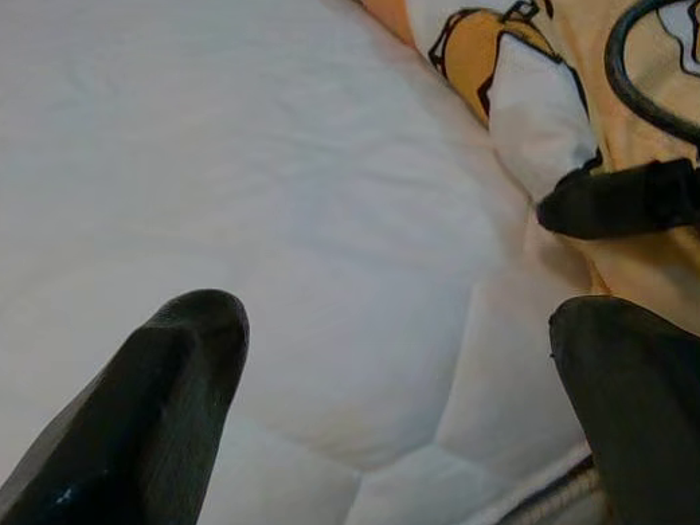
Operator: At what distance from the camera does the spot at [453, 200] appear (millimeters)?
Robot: Looks like 312 millimeters.
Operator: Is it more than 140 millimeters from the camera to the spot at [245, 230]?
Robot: Yes.
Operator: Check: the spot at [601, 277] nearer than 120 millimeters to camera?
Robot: No.
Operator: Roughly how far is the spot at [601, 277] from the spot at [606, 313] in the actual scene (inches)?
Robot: Approximately 7.9 inches.
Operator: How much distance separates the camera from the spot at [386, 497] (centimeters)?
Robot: 23.5 centimeters.
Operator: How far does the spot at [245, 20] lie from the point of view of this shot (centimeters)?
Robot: The spot at [245, 20] sits about 49.8 centimeters away.
